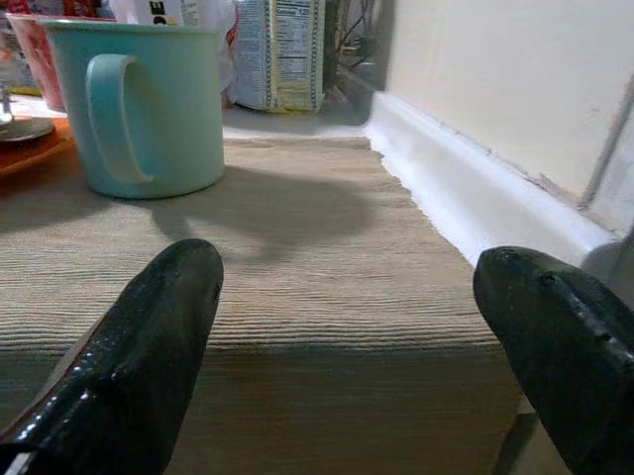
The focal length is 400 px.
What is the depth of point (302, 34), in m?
0.397
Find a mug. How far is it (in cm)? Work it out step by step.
Location: (139, 100)
Edges: (67, 111), (220, 104)
Span in pixels = √((220 - 67)² + (111 - 104)²) = 153 px
Physical span ≈ 7.1 cm
Distance = focal length · physical span / span in pixels = 400 · 7.1 / 153 = 18.6 cm
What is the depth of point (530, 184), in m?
0.147
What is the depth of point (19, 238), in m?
0.160
